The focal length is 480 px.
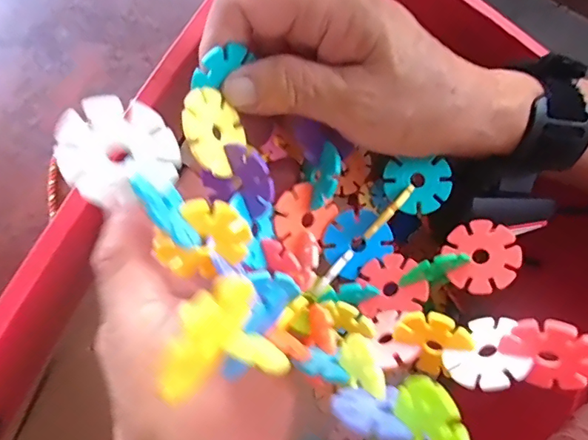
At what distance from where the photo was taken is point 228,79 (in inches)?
7.85

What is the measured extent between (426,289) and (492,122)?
7.7 centimetres

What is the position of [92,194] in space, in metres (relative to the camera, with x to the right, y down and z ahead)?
(-0.059, -0.007, 0.150)

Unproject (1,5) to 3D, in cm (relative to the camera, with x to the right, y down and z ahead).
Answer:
(-28.9, -21.1, 53.5)

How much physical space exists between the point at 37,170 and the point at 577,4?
2.604ft

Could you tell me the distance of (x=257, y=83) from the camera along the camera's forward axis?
7.82 inches

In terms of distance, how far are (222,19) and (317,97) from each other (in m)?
0.04

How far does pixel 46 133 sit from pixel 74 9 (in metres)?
0.13

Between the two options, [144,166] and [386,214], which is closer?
[144,166]

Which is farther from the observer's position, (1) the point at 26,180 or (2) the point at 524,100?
(1) the point at 26,180

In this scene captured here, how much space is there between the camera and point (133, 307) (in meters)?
0.16

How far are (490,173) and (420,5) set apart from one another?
0.11 m

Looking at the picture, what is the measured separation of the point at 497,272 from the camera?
0.20 m

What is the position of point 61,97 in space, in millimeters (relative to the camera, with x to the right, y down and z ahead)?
(-213, -111, 481)

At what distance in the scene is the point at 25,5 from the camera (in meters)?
0.53

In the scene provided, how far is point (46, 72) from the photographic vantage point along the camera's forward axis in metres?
0.49

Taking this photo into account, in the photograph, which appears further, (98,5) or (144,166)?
(98,5)

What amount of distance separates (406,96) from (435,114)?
0.048ft

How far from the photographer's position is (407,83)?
188mm

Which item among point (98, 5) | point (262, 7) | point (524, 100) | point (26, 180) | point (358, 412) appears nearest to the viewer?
point (358, 412)

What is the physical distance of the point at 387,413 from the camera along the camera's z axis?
13.1 cm

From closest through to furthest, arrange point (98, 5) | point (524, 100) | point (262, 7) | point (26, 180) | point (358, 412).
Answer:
point (358, 412) < point (262, 7) < point (524, 100) < point (26, 180) < point (98, 5)

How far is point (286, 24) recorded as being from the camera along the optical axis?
0.619 ft
